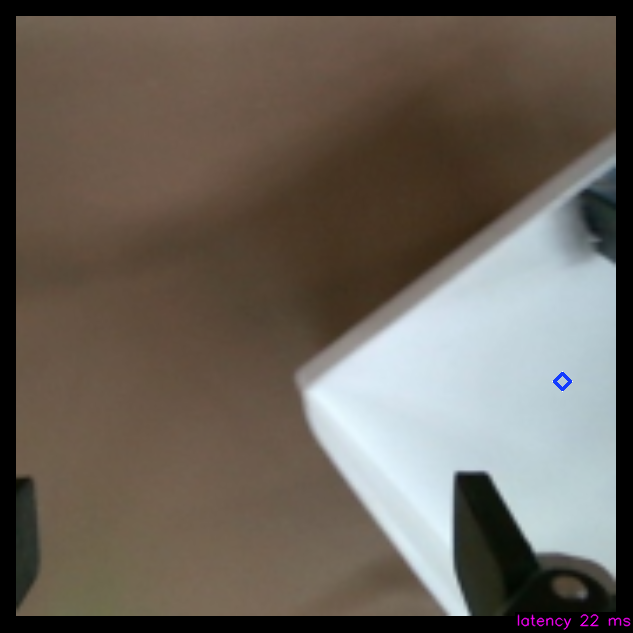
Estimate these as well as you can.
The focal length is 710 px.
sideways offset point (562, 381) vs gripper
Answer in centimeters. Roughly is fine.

Right: 12 centimetres.

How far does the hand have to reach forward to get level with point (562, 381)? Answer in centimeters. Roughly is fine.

About 12 centimetres.

